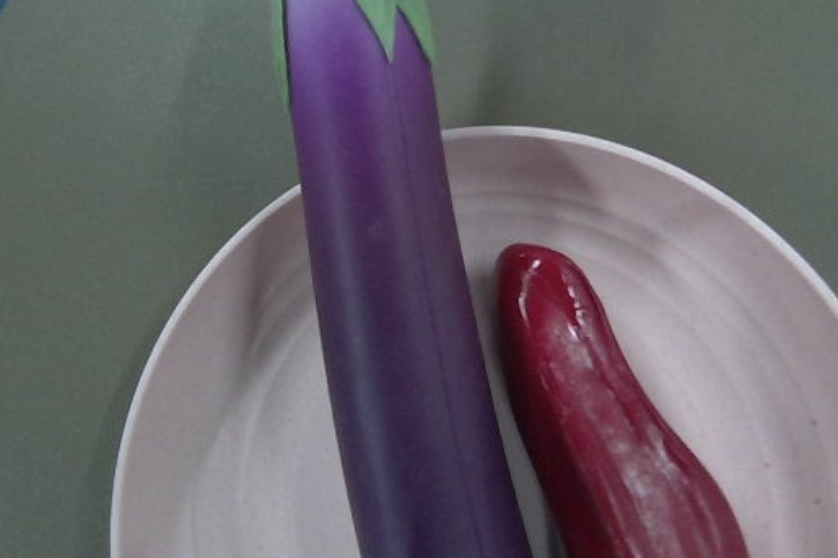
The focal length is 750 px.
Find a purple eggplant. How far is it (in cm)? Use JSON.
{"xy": [436, 521], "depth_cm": 17.0}
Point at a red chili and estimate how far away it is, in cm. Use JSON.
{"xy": [643, 518], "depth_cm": 17.1}
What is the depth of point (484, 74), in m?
0.241
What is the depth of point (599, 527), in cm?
17.3
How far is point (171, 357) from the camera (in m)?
0.210
